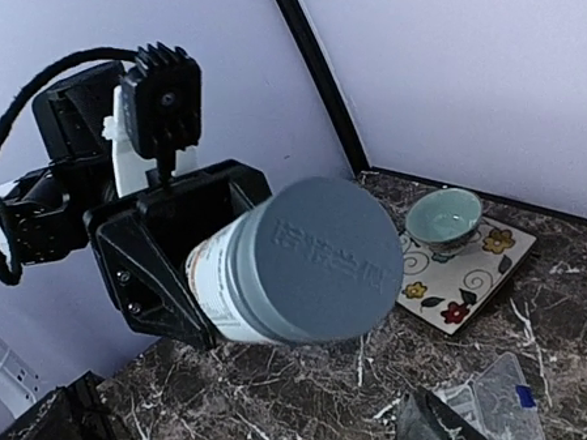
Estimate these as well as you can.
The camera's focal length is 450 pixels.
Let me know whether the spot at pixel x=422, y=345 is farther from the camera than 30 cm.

Yes.

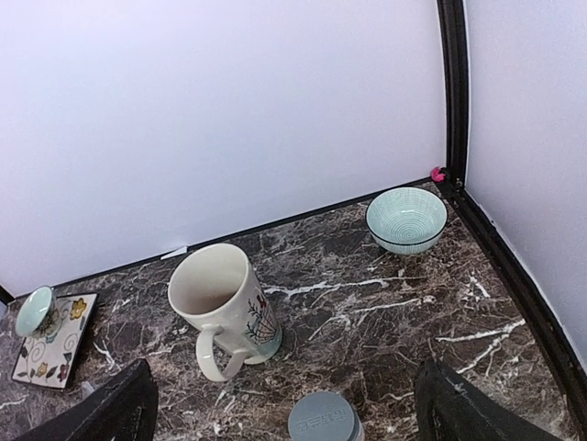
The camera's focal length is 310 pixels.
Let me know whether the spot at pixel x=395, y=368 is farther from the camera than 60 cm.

No.

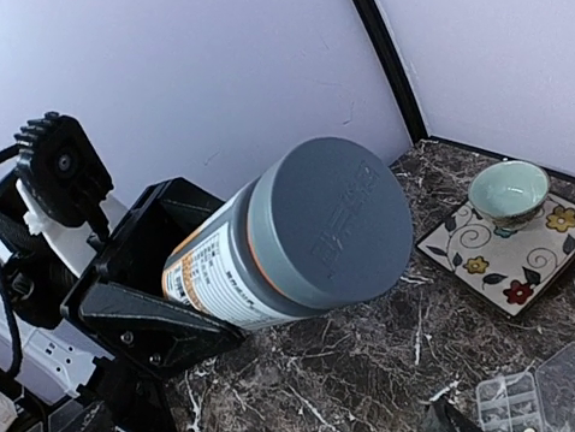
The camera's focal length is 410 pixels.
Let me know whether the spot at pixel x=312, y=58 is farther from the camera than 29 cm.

Yes.

